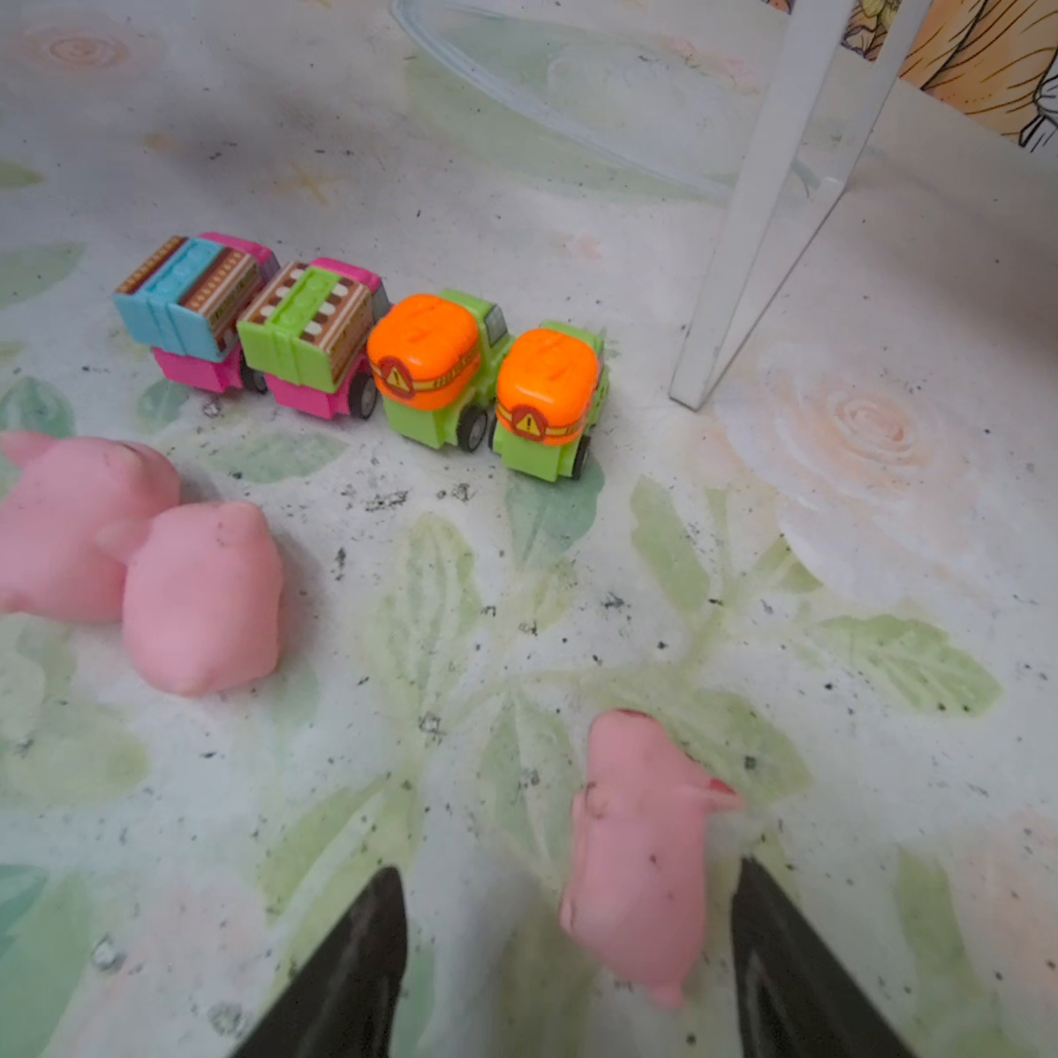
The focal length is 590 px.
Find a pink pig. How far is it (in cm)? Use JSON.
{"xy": [94, 481], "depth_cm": 13.2}
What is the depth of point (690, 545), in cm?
18.2
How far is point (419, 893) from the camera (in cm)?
12.5
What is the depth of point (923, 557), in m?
0.195
